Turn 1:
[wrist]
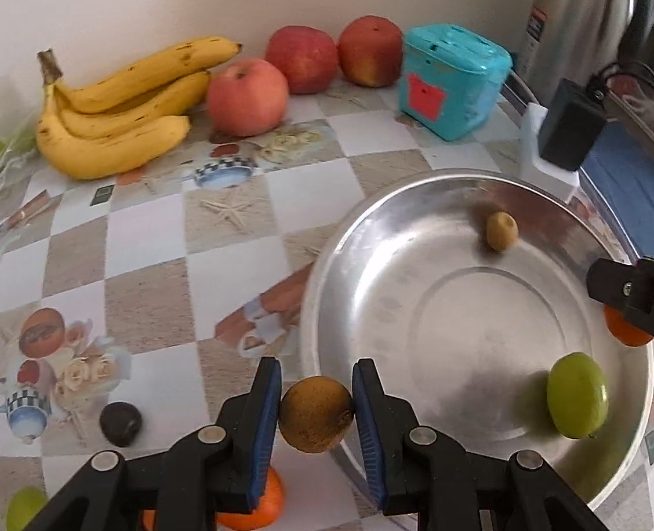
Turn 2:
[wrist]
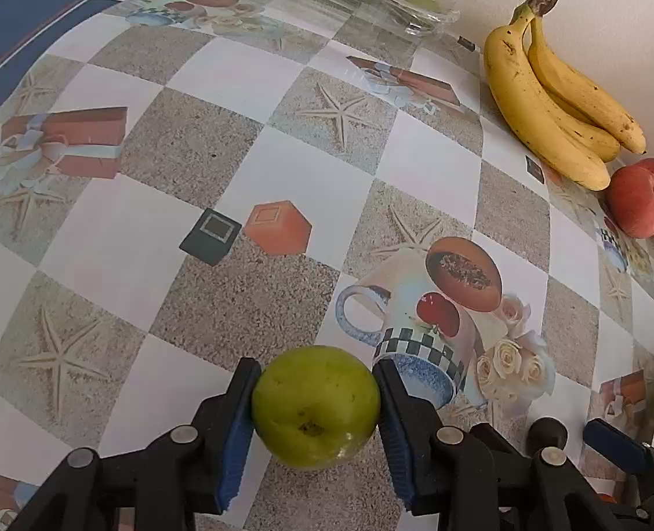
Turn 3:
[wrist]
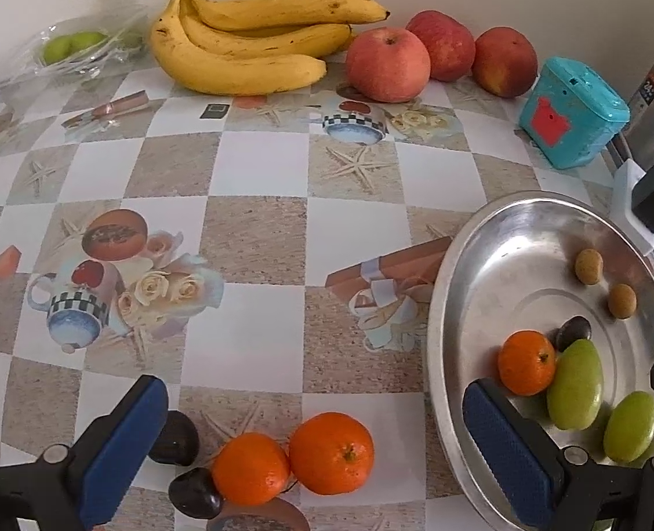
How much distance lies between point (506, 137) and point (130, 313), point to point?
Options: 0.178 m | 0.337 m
0.337 m
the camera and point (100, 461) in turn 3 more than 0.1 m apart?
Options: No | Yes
No
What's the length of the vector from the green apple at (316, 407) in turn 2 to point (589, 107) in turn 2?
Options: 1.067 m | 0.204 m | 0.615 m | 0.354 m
0.354 m
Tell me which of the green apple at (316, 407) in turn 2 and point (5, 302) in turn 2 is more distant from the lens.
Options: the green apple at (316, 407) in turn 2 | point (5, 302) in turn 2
point (5, 302) in turn 2
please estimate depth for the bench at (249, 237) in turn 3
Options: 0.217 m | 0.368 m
0.217 m
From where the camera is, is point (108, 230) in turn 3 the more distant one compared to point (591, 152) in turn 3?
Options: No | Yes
No
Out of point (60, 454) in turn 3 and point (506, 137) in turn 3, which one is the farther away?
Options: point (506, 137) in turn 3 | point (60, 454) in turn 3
point (506, 137) in turn 3
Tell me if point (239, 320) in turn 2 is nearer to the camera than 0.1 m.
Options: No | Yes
No
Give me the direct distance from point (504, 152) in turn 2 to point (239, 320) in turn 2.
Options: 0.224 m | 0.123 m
0.224 m
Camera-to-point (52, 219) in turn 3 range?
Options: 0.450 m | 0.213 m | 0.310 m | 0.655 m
0.213 m
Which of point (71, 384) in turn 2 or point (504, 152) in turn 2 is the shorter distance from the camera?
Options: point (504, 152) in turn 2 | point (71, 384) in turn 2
point (71, 384) in turn 2
